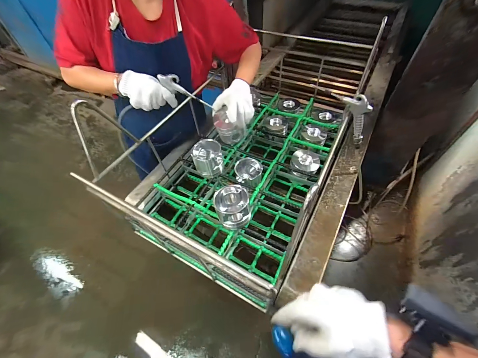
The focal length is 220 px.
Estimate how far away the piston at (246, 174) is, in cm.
77.7
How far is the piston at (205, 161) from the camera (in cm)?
72.0
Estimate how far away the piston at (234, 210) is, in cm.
61.2
